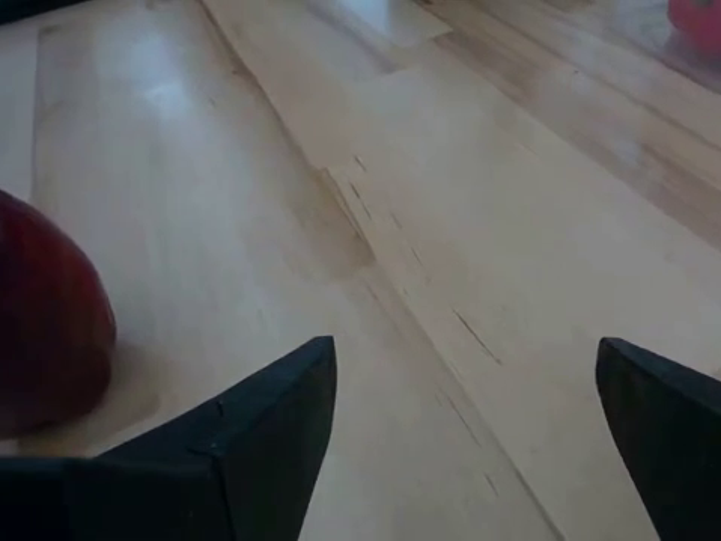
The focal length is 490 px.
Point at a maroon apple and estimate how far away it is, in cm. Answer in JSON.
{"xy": [27, 330], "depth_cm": 13.7}
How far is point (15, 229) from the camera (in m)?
0.138
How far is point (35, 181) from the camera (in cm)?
27.3
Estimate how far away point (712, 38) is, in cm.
24.4
